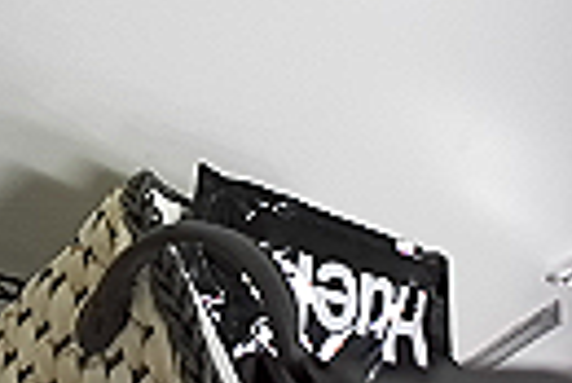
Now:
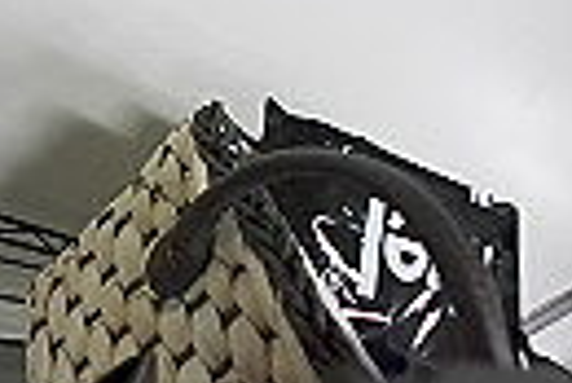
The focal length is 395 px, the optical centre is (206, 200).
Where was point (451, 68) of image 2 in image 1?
[385, 120]
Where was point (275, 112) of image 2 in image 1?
[207, 175]
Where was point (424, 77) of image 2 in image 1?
[361, 128]
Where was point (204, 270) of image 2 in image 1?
[122, 330]
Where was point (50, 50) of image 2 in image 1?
[3, 113]
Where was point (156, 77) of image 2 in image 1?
[105, 133]
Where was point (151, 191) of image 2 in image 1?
[85, 253]
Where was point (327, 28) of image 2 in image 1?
[265, 88]
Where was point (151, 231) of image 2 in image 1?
[83, 289]
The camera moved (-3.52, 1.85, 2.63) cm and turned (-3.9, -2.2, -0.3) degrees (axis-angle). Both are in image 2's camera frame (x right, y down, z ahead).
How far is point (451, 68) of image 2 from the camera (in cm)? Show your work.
Same point in image 1: (385, 120)
Lens distortion: small
With the camera's turn undone = (385, 120) rotated by (3.9, 2.2, 0.3) degrees = (407, 91)
Parallax in x = 407 - 451 = -44 px
Pixels from centre = 407 - 206 = 201 px
Depth = (focal length * move right - pixels from centre * move ahead) / parallax = (395 * (-3.52) - 201 * 2.63) / (-44) = (-1390.4 - 528.63) / (-44) = -1919.03 / (-44) = 43.6 cm
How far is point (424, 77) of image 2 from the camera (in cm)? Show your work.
Same point in image 1: (361, 128)
Lens distortion: small
With the camera's turn undone = (361, 128) rotated by (3.9, 2.2, 0.3) degrees = (382, 99)
Parallax in x = 382 - 424 = -42 px
Pixels from centre = 382 - 206 = 176 px
Depth = (focal length * move right - pixels from centre * move ahead) / parallax = (395 * (-3.52) - 176 * 2.63) / (-42) = (-1390.4 - 462.88) / (-42) = -1853.28 / (-42) = 44.1 cm
